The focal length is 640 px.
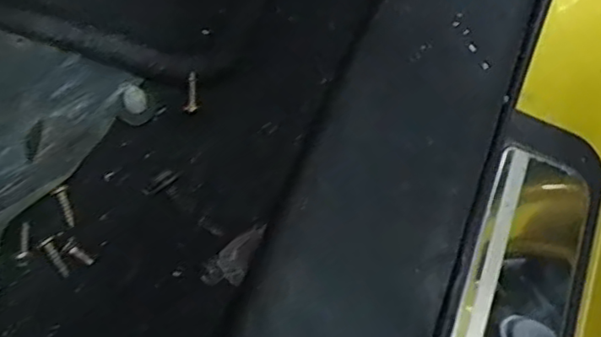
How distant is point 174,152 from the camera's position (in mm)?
276

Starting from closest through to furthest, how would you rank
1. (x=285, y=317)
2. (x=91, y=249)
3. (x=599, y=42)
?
1. (x=285, y=317)
2. (x=91, y=249)
3. (x=599, y=42)

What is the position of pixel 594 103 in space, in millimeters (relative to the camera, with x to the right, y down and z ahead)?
(132, -29, 288)

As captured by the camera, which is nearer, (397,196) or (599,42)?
(397,196)

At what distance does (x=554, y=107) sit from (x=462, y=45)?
61 mm

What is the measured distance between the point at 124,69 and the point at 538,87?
18.5cm

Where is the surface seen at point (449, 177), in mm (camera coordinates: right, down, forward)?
(55, 3, 237)

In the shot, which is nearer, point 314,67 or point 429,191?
point 429,191

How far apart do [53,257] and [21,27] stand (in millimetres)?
115

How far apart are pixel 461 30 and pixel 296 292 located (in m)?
0.12

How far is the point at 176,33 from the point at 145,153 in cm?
5.9

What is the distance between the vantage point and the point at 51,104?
28.8cm

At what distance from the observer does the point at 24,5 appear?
0.981 ft

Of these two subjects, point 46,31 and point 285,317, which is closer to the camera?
point 285,317

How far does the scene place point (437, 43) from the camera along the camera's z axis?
0.25 meters

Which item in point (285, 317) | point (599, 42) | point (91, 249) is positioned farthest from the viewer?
point (599, 42)

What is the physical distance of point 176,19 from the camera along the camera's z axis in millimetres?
297

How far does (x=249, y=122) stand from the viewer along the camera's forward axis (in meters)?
0.28

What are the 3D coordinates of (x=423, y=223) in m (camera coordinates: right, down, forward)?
(0.044, 0.020, 0.230)

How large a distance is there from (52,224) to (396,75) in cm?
15.1

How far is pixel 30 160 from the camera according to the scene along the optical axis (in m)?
0.28

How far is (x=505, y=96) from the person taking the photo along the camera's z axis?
25.3 cm

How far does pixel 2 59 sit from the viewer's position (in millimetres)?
296
